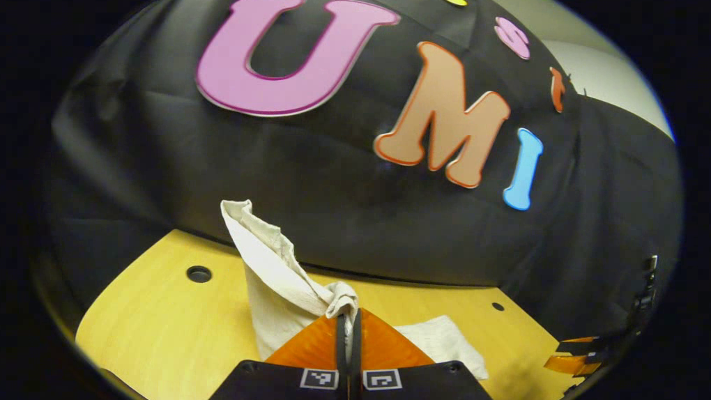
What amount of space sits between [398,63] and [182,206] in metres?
0.50

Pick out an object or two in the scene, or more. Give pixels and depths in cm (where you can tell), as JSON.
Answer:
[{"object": "trousers", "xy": [275, 278]}, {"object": "tabletop", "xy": [199, 273], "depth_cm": 32.2}]

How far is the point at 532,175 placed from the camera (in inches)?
17.83

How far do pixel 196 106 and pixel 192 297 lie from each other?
0.37 metres

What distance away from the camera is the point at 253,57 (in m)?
0.26

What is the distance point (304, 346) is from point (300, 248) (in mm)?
364

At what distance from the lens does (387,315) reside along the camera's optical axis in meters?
0.39

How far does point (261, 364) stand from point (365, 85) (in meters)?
0.38

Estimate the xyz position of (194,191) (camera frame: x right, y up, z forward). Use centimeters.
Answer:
(-30.6, 2.4, 34.6)

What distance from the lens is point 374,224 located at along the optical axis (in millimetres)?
428

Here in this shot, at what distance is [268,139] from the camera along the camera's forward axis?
33.2 centimetres

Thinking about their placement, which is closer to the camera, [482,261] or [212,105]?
[212,105]

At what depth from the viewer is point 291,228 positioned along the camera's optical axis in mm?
408

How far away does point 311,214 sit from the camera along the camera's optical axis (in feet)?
1.31

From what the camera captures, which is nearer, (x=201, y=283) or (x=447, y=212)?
(x=201, y=283)

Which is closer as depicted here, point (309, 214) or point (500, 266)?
point (309, 214)

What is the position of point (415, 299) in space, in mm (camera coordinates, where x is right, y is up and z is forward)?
(143, -266, 468)

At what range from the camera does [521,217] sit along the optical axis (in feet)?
1.64
